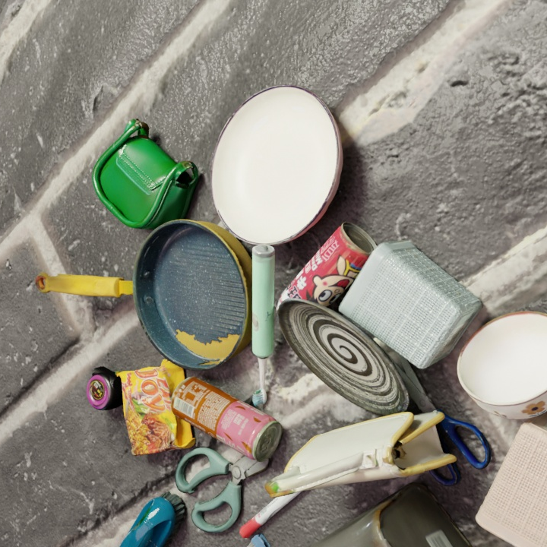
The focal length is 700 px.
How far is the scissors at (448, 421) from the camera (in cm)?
76.9
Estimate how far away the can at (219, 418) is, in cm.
89.7
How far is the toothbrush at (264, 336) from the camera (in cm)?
84.3
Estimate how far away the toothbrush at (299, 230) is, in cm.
85.8
